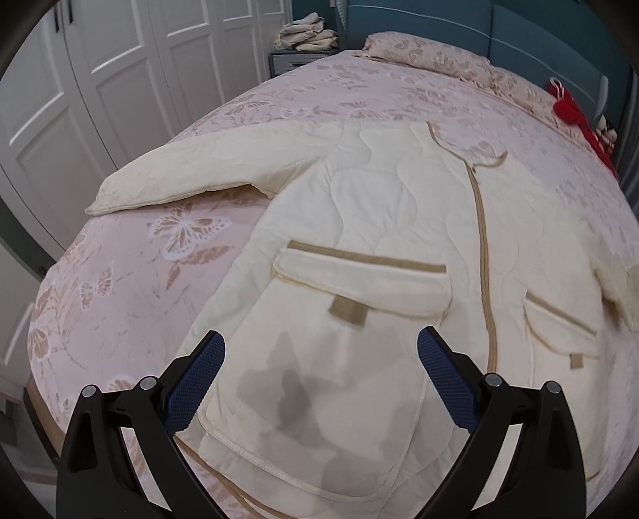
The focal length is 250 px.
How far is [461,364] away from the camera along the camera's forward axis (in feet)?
0.248

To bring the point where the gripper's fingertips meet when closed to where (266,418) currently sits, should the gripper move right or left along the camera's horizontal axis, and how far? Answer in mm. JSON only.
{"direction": "left", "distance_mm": 37}

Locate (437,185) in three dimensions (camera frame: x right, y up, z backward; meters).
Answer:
(0.159, 0.099, -0.294)

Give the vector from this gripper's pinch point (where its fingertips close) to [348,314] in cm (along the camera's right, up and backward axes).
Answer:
(2.3, -0.8, -5.6)

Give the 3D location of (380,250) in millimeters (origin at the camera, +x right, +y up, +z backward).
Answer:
(59, 8, -233)

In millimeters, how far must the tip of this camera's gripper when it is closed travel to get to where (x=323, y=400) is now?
66

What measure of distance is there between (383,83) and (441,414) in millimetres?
835

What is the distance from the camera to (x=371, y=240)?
24.0 centimetres

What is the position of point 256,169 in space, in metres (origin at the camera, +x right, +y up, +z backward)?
(-0.075, 0.108, -0.275)

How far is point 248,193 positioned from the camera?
309mm

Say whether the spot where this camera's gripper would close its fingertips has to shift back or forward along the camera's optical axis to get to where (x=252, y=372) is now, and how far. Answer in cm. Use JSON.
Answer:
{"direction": "forward", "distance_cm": 3.1}

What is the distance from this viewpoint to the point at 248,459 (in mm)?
127

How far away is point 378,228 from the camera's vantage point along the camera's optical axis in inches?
9.77

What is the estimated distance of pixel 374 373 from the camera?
161 mm

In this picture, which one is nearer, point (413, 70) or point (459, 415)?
point (459, 415)

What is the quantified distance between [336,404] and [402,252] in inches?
5.97

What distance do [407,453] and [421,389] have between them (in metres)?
0.051

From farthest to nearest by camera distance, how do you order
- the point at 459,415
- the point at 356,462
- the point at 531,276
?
the point at 531,276
the point at 356,462
the point at 459,415

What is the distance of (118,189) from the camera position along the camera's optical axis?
0.315m

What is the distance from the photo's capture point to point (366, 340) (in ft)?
0.575

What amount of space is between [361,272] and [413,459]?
0.539 feet

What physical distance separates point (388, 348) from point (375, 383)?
2.8 cm

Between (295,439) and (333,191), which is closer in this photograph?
(295,439)

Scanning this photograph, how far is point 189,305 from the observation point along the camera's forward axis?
0.219 meters

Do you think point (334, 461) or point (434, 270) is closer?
point (334, 461)

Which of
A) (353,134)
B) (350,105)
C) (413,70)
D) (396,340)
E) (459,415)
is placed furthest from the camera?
(413,70)

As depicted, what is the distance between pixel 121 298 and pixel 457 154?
549 millimetres
